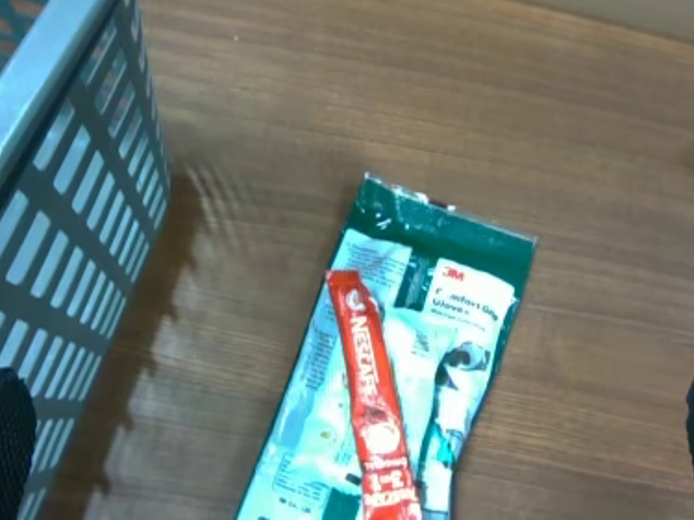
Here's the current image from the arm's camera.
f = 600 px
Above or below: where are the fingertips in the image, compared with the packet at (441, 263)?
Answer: Below.
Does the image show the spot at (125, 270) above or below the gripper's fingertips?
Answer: Above.
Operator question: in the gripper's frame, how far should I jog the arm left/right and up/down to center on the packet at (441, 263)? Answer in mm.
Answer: 46 mm right / 167 mm down.
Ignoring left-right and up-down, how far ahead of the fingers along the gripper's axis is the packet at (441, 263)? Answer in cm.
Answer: Approximately 29.4 cm.
